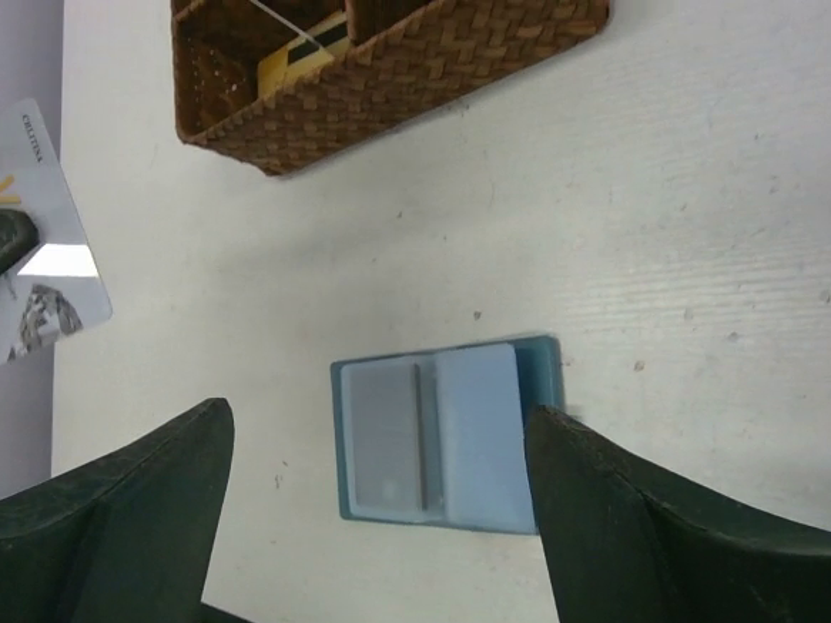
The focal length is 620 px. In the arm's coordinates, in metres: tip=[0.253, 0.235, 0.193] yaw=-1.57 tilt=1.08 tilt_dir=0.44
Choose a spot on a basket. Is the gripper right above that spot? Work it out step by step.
Basket: pixel (436, 49)
Spot straight below the gripper: (627, 393)
Gap right in the picture ≈ -0.075 m
Gap up in the picture ≈ 0.175 m
Picture right, in the arm's axes = (cos(yaw), sin(yaw)) = (cos(-1.57), sin(-1.57)) = (0.001, -1.000)
Picture up, in the arm's axes = (-sin(yaw), cos(yaw)) = (1.000, 0.001)
Move = gap right × picture right + gap up × picture up = -0.075 × (0.001, -1.000) + 0.175 × (1.000, 0.001) = (0.175, 0.075) m
Goal = tip + move = (0.253, 0.235) + (0.175, 0.075) = (0.428, 0.310) m
Length of the move = √(0.175² + 0.075²) = 0.190 m
Lined up (within 0.02 m)? 0.190 ≥ 0.02, so no
